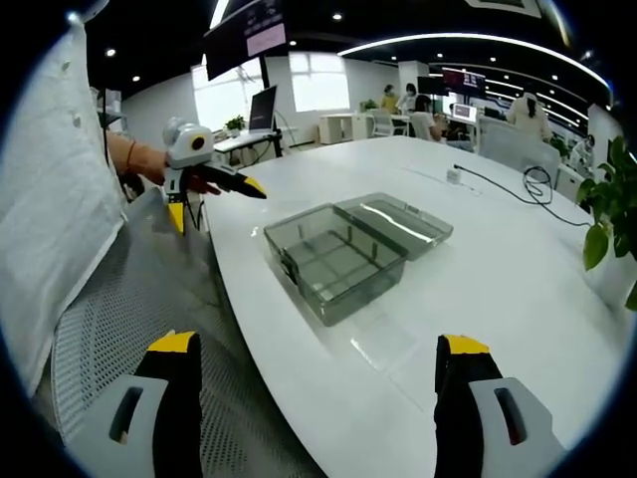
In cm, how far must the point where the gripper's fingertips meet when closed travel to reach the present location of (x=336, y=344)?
7.9

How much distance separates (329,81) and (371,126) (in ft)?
7.708

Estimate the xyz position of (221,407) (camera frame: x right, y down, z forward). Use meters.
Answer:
(-0.075, 0.125, 0.110)

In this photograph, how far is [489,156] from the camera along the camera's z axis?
3.759ft

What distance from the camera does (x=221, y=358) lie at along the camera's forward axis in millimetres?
168

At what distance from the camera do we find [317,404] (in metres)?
0.143

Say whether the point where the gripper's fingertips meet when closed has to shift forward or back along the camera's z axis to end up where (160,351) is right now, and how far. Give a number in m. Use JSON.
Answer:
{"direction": "back", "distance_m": 0.058}

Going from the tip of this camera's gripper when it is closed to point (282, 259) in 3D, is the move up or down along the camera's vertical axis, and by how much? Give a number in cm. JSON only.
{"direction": "up", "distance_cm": 4.2}

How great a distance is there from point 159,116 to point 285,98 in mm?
3059

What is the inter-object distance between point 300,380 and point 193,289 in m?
0.171

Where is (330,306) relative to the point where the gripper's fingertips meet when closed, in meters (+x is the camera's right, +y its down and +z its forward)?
(0.006, -0.004, 0.060)

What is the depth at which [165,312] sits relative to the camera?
15.5 cm

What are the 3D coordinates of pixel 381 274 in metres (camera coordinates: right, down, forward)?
(0.062, 0.031, 0.203)

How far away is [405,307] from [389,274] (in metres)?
0.045

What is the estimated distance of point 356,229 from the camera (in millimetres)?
296

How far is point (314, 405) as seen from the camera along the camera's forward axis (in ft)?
0.467

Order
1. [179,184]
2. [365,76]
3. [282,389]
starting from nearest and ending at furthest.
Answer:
[282,389] → [179,184] → [365,76]

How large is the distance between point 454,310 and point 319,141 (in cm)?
551.0

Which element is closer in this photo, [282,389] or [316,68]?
[282,389]

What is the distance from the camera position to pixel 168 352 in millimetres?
68

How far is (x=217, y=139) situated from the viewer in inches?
105.90

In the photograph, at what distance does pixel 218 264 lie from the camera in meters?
0.315

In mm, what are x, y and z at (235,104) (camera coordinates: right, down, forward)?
(-1901, -3149, 3731)

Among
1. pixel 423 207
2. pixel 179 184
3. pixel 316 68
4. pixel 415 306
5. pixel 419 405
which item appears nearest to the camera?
pixel 419 405

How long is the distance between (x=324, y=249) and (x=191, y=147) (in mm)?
264

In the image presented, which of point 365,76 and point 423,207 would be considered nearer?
point 423,207

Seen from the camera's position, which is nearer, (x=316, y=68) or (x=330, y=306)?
(x=330, y=306)
